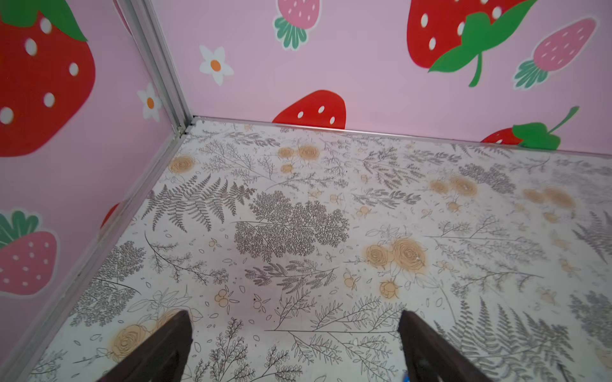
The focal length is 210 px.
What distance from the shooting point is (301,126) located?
443 mm

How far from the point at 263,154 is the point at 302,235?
16.6 centimetres

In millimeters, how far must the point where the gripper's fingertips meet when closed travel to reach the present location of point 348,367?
152

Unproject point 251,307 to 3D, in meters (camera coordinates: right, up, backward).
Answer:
(-0.048, -0.107, -0.229)

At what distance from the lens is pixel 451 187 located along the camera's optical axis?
0.35 metres

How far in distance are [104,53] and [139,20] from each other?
0.08 metres

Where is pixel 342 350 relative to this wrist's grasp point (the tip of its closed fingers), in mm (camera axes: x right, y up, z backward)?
(46, -86, -115)

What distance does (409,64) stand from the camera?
14.35 inches

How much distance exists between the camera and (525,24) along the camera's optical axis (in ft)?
1.03

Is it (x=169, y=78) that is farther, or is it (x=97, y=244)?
(x=169, y=78)

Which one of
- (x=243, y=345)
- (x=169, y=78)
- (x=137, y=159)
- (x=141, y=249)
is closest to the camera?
(x=243, y=345)

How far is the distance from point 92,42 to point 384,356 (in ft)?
1.63

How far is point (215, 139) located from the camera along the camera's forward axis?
398 mm

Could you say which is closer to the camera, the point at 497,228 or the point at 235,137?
the point at 497,228

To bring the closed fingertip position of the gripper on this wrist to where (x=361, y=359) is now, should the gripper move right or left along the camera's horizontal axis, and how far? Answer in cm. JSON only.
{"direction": "right", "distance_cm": 6.3}

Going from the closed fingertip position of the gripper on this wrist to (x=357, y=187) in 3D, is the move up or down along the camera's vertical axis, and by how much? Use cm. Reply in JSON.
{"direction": "up", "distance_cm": 6.9}

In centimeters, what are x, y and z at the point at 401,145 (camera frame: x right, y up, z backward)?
(20.0, 9.9, -40.7)

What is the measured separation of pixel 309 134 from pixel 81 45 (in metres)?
0.34

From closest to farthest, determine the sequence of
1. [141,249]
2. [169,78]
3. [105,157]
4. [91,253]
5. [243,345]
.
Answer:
[243,345], [141,249], [91,253], [105,157], [169,78]

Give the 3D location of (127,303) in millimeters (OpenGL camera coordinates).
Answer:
(-181, -103, -229)

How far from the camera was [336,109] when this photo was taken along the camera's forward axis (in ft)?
1.42

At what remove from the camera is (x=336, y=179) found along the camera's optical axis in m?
0.35

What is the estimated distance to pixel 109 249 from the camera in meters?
0.27

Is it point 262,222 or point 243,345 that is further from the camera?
point 262,222

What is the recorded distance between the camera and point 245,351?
20.6 cm

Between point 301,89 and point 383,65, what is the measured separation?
0.487 feet

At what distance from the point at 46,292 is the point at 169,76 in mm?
354
